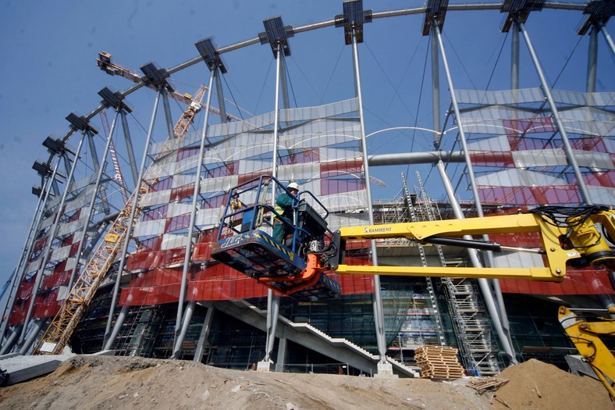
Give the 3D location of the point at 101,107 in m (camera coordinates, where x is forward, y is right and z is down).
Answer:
(35.91, -23.77, -11.23)

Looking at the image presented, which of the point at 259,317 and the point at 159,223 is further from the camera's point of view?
the point at 159,223

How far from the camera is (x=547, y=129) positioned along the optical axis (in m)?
21.5

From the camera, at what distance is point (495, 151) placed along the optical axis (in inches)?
832

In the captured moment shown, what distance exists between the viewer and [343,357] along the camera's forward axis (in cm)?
1862

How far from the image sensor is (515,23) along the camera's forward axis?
23828 millimetres

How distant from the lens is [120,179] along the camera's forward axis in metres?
38.9

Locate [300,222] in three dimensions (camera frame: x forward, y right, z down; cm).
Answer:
(738, -16, 42)

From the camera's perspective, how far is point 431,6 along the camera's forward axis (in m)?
23.7

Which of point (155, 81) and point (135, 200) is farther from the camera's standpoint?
point (155, 81)

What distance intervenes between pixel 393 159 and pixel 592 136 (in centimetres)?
1313

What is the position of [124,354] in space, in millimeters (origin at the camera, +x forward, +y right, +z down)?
(24844, -14580, 11876)

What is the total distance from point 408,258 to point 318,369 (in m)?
9.90

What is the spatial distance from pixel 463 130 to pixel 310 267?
18917mm

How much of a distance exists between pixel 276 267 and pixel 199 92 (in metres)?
48.9

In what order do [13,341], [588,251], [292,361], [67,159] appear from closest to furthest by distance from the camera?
[588,251] → [292,361] → [13,341] → [67,159]

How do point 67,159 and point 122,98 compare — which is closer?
point 122,98

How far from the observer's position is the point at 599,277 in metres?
16.8

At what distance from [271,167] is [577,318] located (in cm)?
2010

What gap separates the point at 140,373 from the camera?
785cm

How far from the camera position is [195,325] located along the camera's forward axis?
2520cm

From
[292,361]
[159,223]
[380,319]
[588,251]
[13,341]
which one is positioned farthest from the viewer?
[13,341]

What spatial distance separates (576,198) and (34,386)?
26827 millimetres
